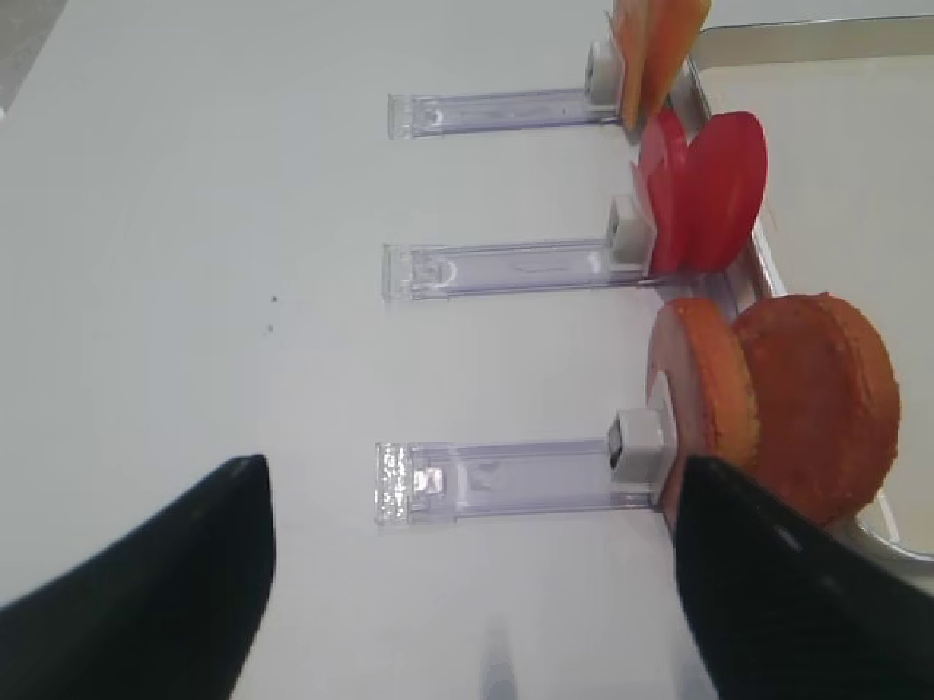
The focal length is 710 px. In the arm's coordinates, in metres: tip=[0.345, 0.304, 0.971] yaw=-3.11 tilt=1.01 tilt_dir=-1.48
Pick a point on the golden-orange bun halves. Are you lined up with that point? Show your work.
Golden-orange bun halves: pixel (781, 409)
Going straight down, the gripper lands at: (513, 689)
Offset right in the picture ≈ 0.112 m
Offset up in the picture ≈ 0.088 m
Picture right, in the arm's axes = (cos(yaw), sin(yaw)) = (cos(-3.11), sin(-3.11)) = (-1.000, -0.032)
Picture up, in the arm's axes = (-sin(yaw), cos(yaw)) = (0.032, -1.000)
Move = offset right * picture right + offset up * picture up = 0.112 * (-1.000, -0.032) + 0.088 * (0.032, -1.000) = (-0.109, -0.092) m
New position = tip + move = (0.345, 0.304) + (-0.109, -0.092) = (0.236, 0.212) m
Length of the move = sqrt((-0.109)^2 + (-0.092)^2) = 0.143 m
Lined up (within 0.02 m)? 0.143 >= 0.02, so no
